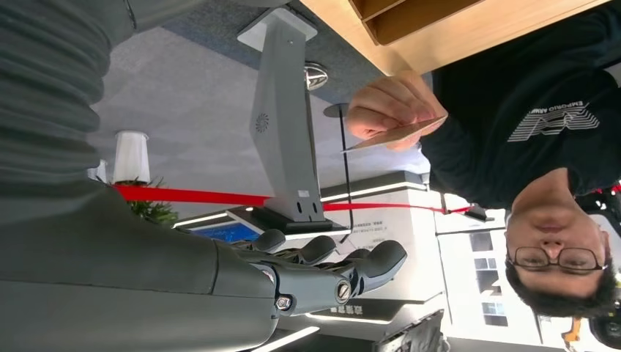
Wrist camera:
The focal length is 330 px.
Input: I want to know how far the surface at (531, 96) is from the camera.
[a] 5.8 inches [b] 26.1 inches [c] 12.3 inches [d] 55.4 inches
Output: [b]
